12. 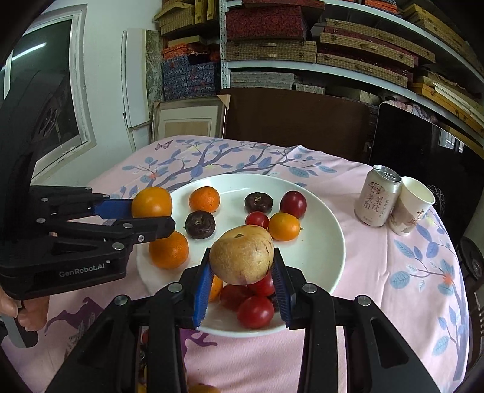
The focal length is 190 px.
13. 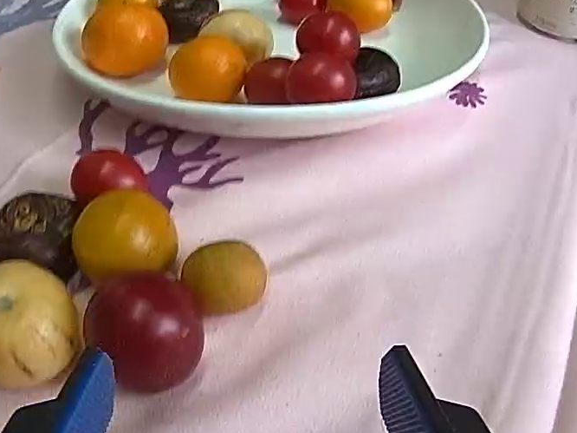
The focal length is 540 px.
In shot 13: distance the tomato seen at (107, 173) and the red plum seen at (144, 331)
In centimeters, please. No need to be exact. 8
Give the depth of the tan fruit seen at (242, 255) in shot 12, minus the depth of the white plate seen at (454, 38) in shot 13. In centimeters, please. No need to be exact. -18
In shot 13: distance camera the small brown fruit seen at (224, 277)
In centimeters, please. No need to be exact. 17
